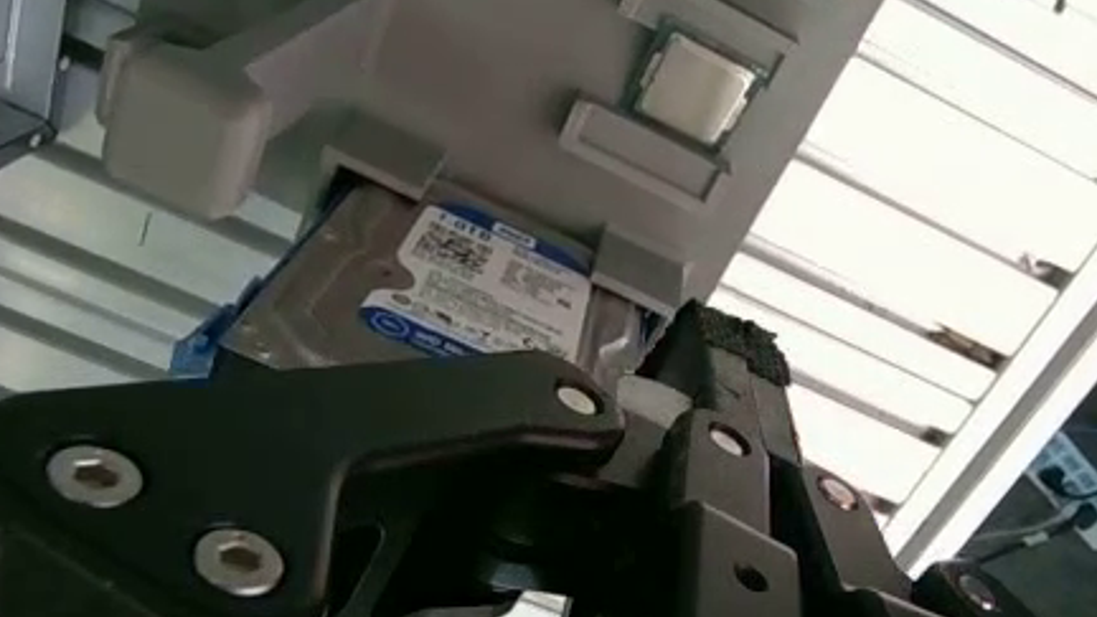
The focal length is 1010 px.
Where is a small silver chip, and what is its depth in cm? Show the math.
Location: (697, 92)
Edge pixels: (646, 67), (742, 113)
Span in pixels = √((742 − 646)² + (113 − 67)²) = 106 px
Physical span ≈ 3.5 cm
Depth = focal length × physical span ÷ span in pixels = 1010 × 3.5 ÷ 106 = 33.3 cm
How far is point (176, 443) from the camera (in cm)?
8.2
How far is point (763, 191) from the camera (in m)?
0.356
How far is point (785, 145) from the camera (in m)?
0.347
